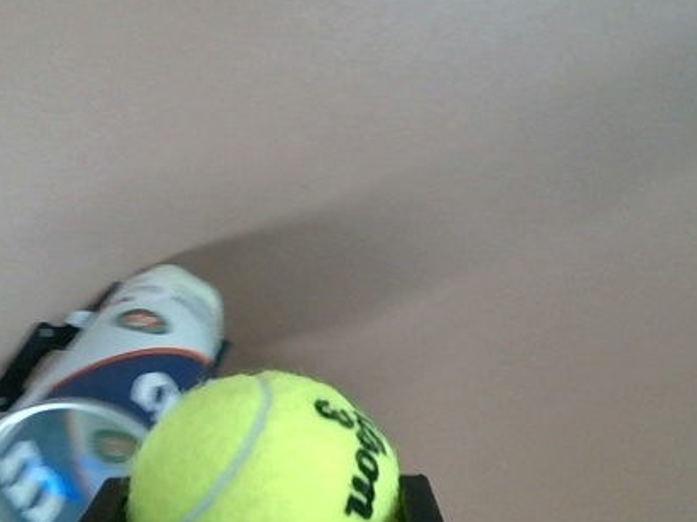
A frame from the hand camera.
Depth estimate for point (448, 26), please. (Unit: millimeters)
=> around 409mm
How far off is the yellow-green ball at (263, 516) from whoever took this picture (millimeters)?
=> around 124mm
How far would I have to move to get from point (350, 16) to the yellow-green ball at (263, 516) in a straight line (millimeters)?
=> around 343mm
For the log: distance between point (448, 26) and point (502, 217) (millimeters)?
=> around 127mm
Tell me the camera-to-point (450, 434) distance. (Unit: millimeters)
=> around 479mm
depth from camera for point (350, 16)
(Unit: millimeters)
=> around 403mm
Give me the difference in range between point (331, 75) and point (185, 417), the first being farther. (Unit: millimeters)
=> around 272mm
